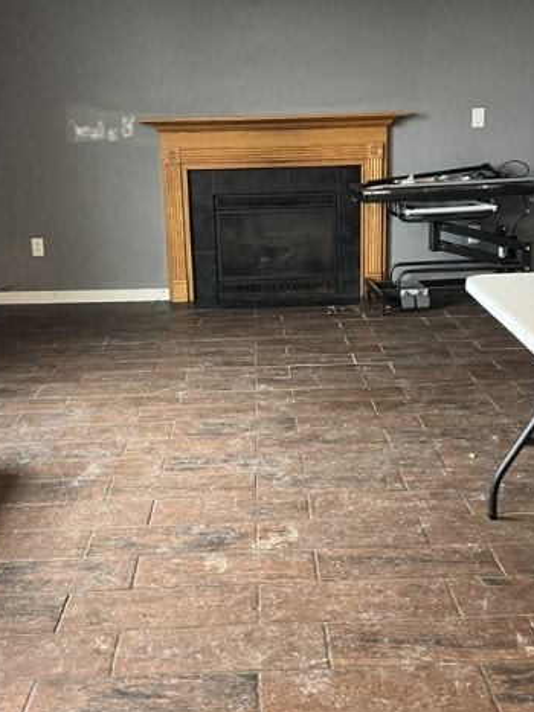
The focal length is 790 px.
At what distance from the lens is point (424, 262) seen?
204 inches

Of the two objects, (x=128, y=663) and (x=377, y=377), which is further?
(x=377, y=377)

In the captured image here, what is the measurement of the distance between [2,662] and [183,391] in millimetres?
1882

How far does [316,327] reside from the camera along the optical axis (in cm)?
471

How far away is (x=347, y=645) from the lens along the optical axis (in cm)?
195

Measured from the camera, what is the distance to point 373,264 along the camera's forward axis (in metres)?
5.37

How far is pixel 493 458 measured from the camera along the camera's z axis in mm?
2938

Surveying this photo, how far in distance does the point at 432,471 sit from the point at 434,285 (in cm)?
244

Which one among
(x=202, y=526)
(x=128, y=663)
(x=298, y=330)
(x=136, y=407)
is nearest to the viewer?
(x=128, y=663)

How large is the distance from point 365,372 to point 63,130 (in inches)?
108

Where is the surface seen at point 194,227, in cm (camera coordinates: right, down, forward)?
(-49, -86, 531)

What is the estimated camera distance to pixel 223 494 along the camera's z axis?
107 inches

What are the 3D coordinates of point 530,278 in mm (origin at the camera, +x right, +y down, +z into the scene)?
(867, -257, 2591)

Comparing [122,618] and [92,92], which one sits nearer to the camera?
[122,618]

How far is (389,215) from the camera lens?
529cm

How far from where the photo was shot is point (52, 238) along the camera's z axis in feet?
17.6

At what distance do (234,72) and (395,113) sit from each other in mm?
1084

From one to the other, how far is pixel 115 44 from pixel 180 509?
356 cm

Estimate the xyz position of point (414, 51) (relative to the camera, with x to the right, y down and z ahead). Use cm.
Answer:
(96, -198, 506)

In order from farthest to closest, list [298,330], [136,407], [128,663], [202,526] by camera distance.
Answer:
[298,330], [136,407], [202,526], [128,663]

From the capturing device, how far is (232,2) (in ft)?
16.3

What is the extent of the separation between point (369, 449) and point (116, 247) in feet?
9.73

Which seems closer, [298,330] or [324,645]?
[324,645]
